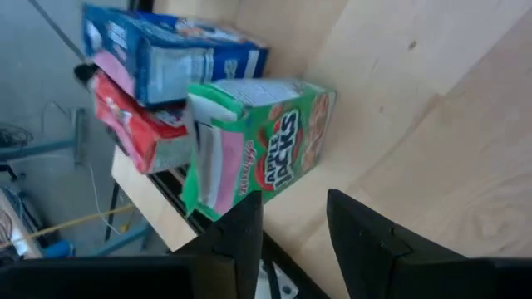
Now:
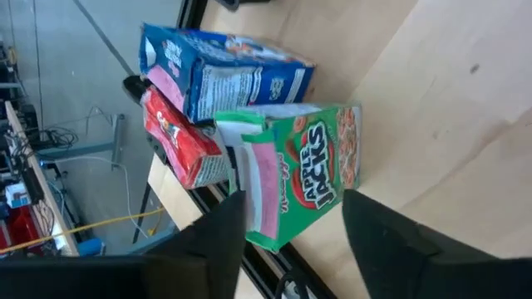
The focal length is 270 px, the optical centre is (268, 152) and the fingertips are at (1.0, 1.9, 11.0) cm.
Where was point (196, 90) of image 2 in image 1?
[145, 73]
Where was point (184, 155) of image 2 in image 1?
[138, 141]
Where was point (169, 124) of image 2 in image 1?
[120, 109]
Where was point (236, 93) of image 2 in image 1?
[188, 75]
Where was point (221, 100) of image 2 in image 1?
[172, 83]
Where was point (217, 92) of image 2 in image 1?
[167, 75]
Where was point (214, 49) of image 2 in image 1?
[162, 30]
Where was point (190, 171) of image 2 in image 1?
[146, 156]
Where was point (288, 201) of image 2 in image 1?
[248, 184]
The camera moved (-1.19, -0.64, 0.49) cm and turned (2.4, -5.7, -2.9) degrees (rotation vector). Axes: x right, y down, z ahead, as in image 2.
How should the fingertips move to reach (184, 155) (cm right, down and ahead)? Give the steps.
In image 1: (138, 141)
Lens distortion: small
With the camera's turn undone = (138, 141) rotated by (-2.4, 5.7, 2.9) degrees = (170, 147)
Parallax in x = 170 - 184 = -14 px
Pixels from centre = 170 - 268 = -98 px
Depth = (focal length * move right - pixels from centre * move ahead) / parallax = (270 * (-1.19) - (-98) * 0.49) / (-14) = (-321.3 - (-48.02)) / (-14) = -273.28 / (-14) = 19.5 cm
Right of the camera = (x - centre x) * depth / focal length = (184 - 268) * 19.5 / 270 = -6.1 cm
Down from the camera = (y - centre y) * depth / focal length = (155 - 152) * 19.5 / 270 = 0.2 cm
Offset = (right, down, depth) - fingertips = (-6.1, 0.2, 19.5) - (1.0, 1.9, 11.0) = (-7.1, -1.7, 8.5) cm
Between the fingers? no
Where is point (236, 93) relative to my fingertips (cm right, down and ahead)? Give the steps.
In image 1: (188, 75)
Lens distortion: small
With the camera's turn undone = (188, 75) rotated by (-2.4, 5.7, 2.9) degrees = (221, 86)
Parallax in x = 221 - 236 = -15 px
Pixels from centre = 221 - 268 = -47 px
Depth = (focal length * move right - pixels from centre * move ahead) / parallax = (270 * (-1.19) - (-47) * 0.49) / (-15) = (-321.3 - (-23.03)) / (-15) = -298.27 / (-15) = 19.9 cm
Right of the camera = (x - centre x) * depth / focal length = (236 - 268) * 19.9 / 270 = -2.4 cm
Down from the camera = (y - centre y) * depth / focal length = (93 - 152) * 19.9 / 270 = -4.3 cm
Offset = (right, down, depth) - fingertips = (-2.4, -4.3, 19.9) - (1.0, 1.9, 11.0) = (-3.4, -6.2, 8.9) cm
Between the fingers? no
